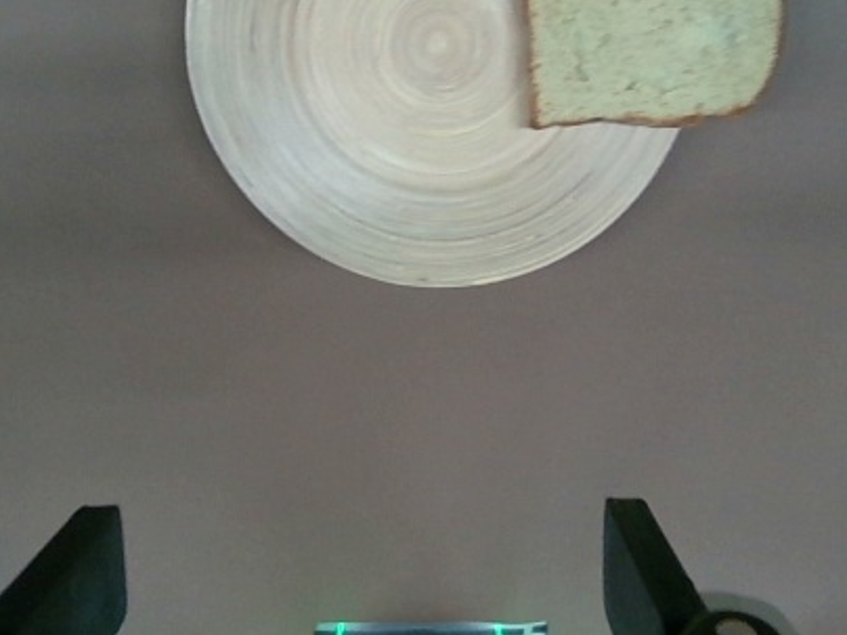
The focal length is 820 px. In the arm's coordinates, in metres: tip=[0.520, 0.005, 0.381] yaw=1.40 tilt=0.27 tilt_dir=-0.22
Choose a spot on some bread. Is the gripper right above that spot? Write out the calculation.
Bread: pixel (657, 24)
Where the gripper would land: (408, 102)
Gap right in the picture ≈ 0.142 m
Gap up in the picture ≈ 0.053 m
Picture right, in the arm's axes = (cos(yaw), sin(yaw)) = (cos(1.40), sin(1.40)) = (0.170, 0.985)
Picture up, in the arm's axes = (-sin(yaw), cos(yaw)) = (-0.985, 0.170)
Move = gap right · picture right + gap up · picture up = 0.142 · (0.170, 0.985) + 0.053 · (-0.985, 0.170) = (-0.028, 0.149) m
Goal = tip + move = (0.520, 0.005) + (-0.028, 0.149) = (0.492, 0.154) m
Distance to move = √((-0.028)² + 0.149²) = 0.152 m
Lined up (within 0.02 m)? 0.152 ≥ 0.02, so no
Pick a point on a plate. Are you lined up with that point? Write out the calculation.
Plate: pixel (355, 11)
Where the gripper would land: (408, 102)
Gap right in the picture ≈ -0.031 m
Gap up in the picture ≈ 0.058 m
Picture right, in the arm's axes = (cos(yaw), sin(yaw)) = (cos(1.40), sin(1.40)) = (0.170, 0.985)
Picture up, in the arm's axes = (-sin(yaw), cos(yaw)) = (-0.985, 0.170)
Move = gap right · picture right + gap up · picture up = -0.031 · (0.170, 0.985) + 0.058 · (-0.985, 0.170) = (-0.062, -0.021) m
Goal = tip + move = (0.520, 0.005) + (-0.062, -0.021) = (0.458, -0.016) m
Distance to move = √((-0.062)² + (-0.021)²) = 0.065 m
Lined up (within 0.02 m)? 0.065 ≥ 0.02, so no
